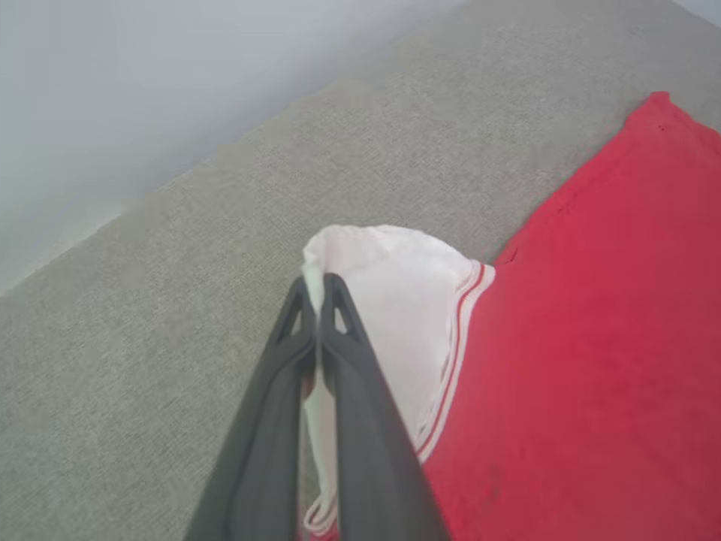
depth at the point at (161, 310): 244 mm
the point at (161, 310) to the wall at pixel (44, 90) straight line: 258 mm
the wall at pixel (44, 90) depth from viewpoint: 308 mm
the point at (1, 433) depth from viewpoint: 209 mm
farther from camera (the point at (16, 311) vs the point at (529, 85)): the point at (529, 85)
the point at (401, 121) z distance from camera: 324 mm
